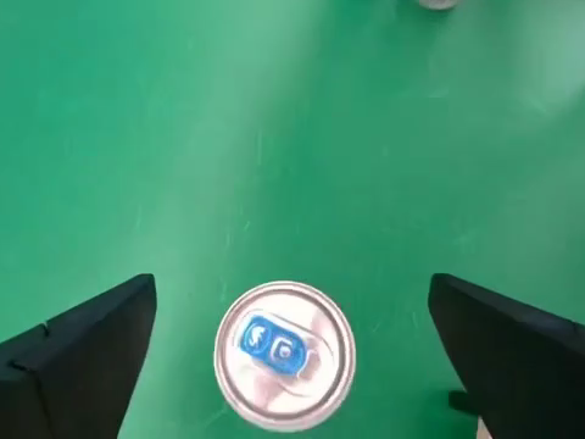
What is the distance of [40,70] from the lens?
0.951ft

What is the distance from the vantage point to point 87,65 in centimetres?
29.8

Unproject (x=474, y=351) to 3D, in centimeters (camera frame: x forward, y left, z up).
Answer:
(9.2, -4.1, -3.0)

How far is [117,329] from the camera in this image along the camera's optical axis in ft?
0.263

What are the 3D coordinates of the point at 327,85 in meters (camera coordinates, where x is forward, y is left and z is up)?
(0.330, -0.028, 0.110)

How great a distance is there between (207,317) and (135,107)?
16.8 centimetres

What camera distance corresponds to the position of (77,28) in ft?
1.000

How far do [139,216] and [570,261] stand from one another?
0.331m

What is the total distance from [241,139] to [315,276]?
11.7 centimetres

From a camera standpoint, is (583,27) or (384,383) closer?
(384,383)

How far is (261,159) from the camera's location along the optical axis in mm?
302

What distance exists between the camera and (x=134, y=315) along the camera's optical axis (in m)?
0.088

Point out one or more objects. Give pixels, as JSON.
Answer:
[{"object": "upright canned beverage", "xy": [287, 355]}]

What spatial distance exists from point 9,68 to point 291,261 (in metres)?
0.263

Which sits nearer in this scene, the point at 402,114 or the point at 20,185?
the point at 20,185

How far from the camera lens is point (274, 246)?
28.4 cm

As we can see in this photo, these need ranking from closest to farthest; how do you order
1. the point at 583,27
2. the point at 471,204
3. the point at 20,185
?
1. the point at 20,185
2. the point at 471,204
3. the point at 583,27

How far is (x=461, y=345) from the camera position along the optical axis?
0.096 meters
